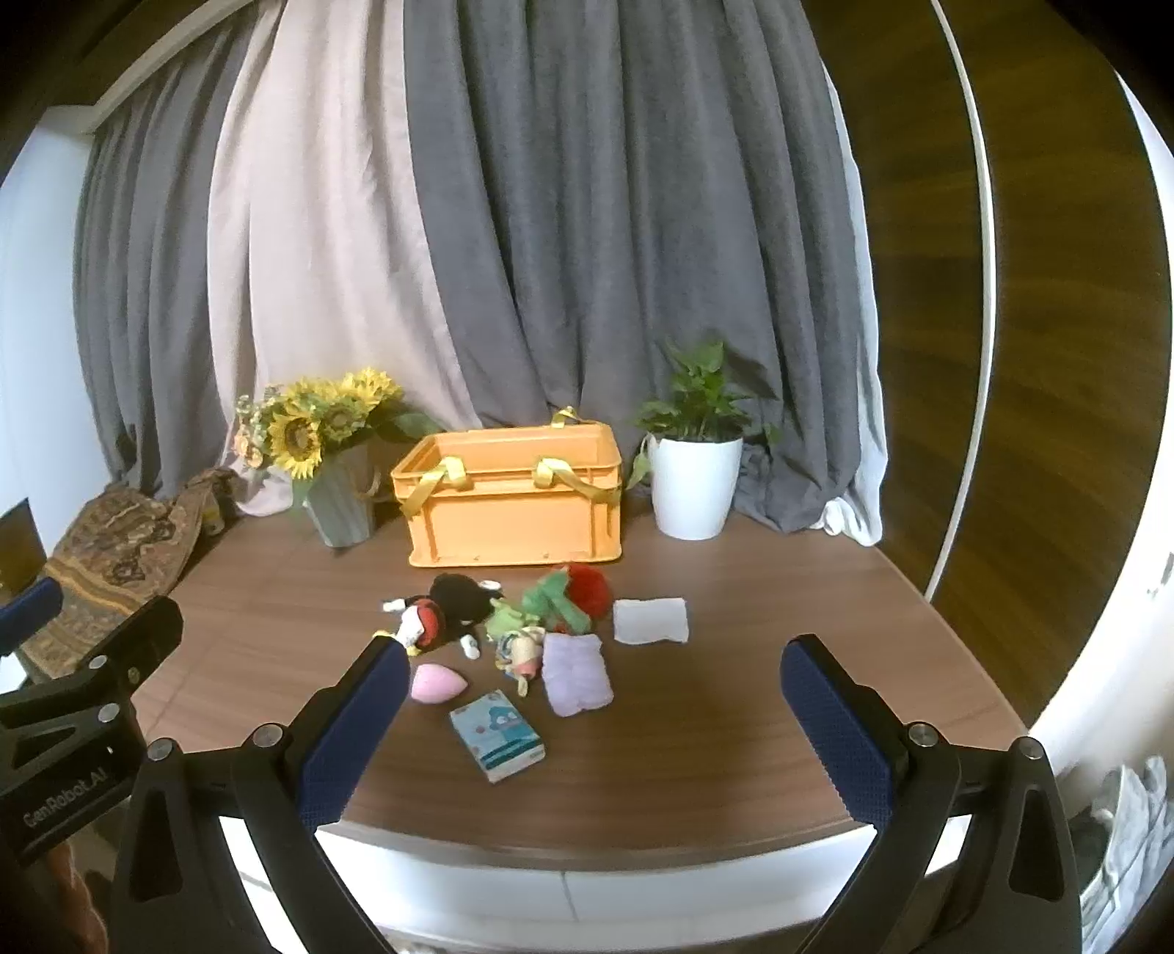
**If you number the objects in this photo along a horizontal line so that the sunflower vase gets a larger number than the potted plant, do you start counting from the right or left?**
Right.

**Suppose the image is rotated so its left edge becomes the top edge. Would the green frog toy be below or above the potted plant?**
Above.

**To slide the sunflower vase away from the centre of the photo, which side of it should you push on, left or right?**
Right.

